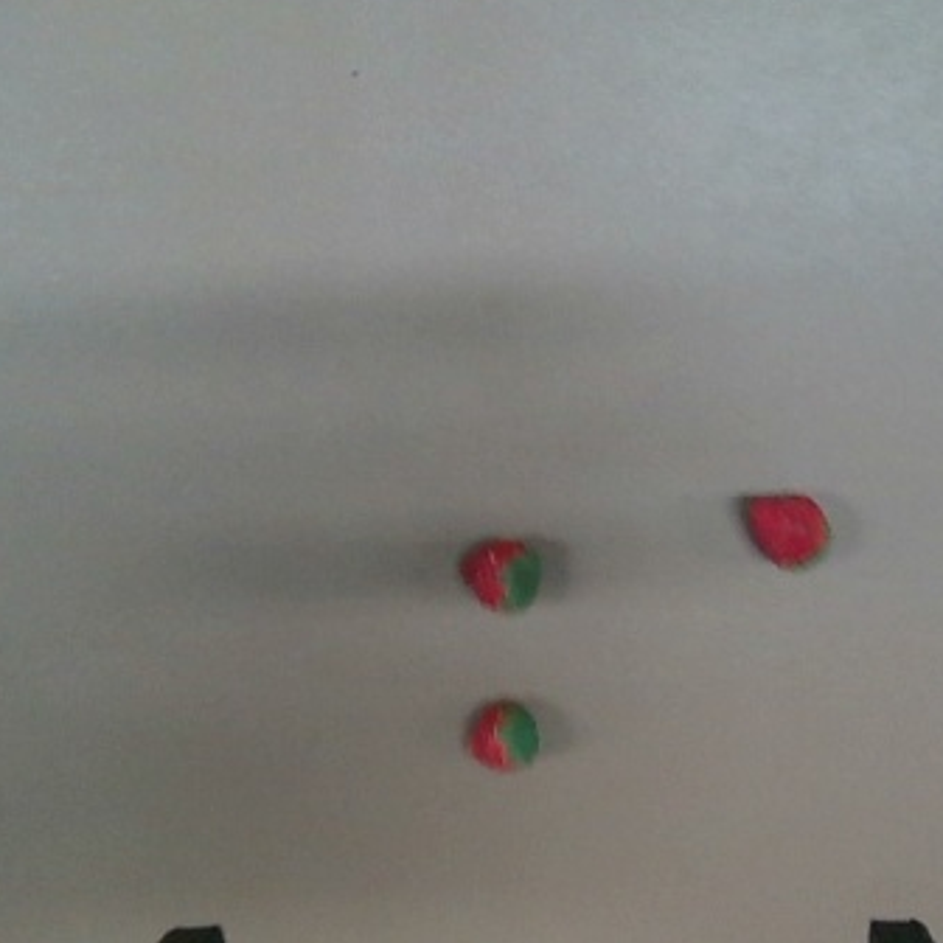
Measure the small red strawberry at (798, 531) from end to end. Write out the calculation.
Actual size ≈ 3.4 cm
Opposite edges: (750, 531), (829, 531)
Size in pixels = 829 - 750 = 79 px
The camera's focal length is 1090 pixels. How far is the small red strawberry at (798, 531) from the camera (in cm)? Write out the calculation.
Distance from the camera = focal length × actual size / size in pixels = 1090 × 3.4 / 79 = 46.9 cm
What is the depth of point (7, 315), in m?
0.468
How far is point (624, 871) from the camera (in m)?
0.546
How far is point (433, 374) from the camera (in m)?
0.471
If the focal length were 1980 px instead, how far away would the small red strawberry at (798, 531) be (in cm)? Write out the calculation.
Distance from the camera = focal length × actual size / size in pixels = 1980 × 3.4 / 79 = 85.2 cm
